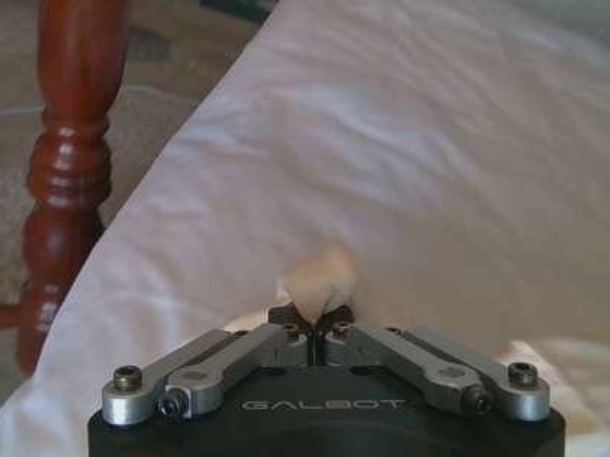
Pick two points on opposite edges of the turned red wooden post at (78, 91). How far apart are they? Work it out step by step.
Real span: about 8.0 cm
Opposite edges: (41, 89), (116, 94)
Apparent span = sqrt((116 - 41)^2 + (94 - 89)^2) = 75 px
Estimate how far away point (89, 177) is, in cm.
71.7
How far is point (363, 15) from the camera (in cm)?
109.4
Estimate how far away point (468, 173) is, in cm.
64.9
